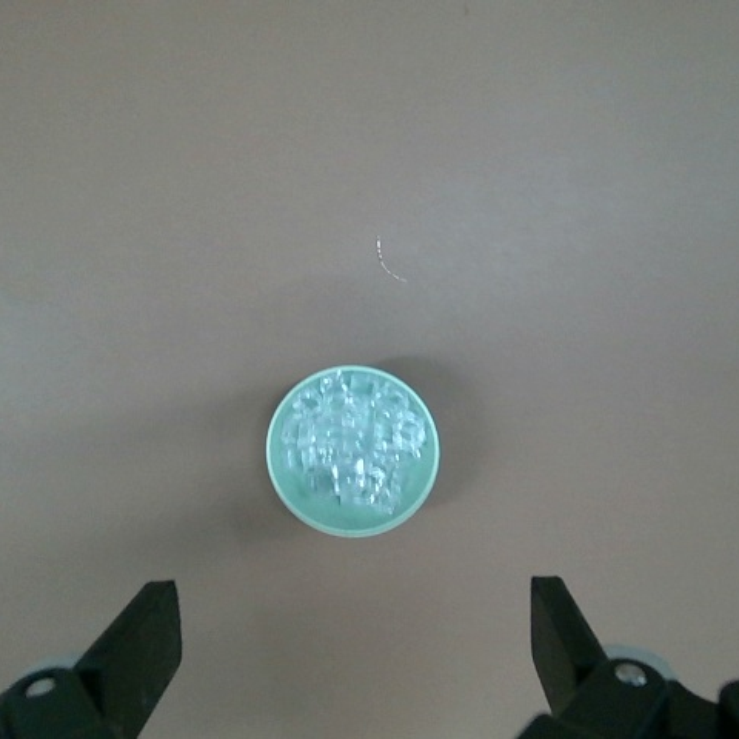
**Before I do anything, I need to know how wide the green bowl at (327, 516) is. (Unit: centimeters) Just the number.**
13.4

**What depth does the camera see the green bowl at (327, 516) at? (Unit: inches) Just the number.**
18.8

